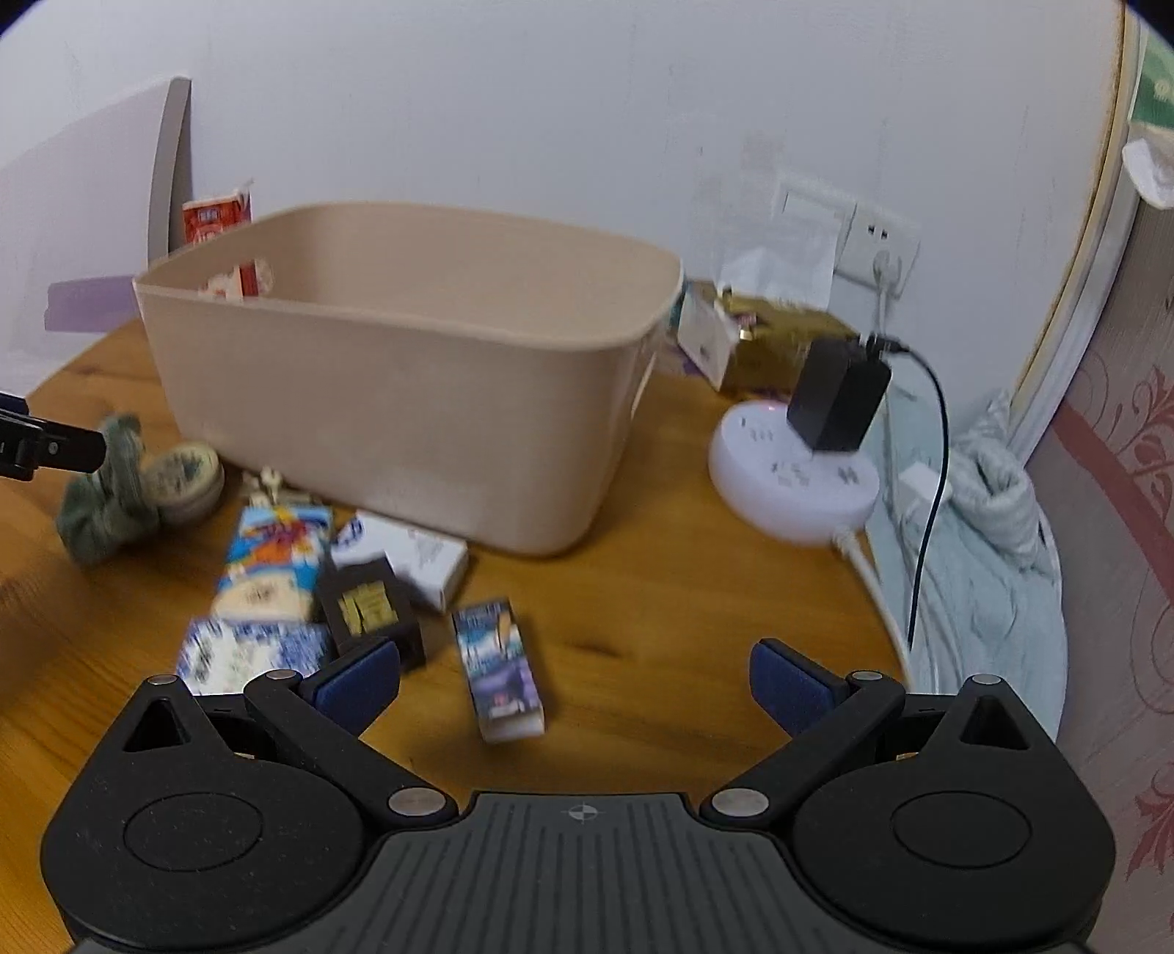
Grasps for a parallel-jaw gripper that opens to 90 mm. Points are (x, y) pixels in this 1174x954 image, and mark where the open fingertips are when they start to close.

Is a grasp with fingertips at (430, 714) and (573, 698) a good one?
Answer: Yes

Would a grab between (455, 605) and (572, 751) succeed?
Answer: No

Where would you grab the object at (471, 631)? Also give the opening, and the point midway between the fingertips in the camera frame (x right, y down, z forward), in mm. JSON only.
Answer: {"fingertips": [[433, 699], [550, 660]], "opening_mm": 50, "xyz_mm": [-36, 64, 207]}

